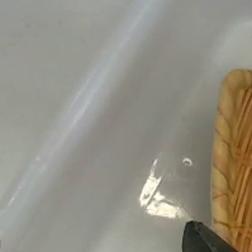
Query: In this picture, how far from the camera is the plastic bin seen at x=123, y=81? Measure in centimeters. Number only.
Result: 24.5
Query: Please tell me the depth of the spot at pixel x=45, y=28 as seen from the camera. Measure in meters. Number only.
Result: 0.381
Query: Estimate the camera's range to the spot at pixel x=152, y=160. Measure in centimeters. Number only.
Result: 34.8
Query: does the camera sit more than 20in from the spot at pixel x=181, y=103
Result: no
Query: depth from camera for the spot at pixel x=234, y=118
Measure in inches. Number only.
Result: 10.8
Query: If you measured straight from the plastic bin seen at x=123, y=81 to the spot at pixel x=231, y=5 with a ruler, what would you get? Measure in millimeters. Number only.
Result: 164
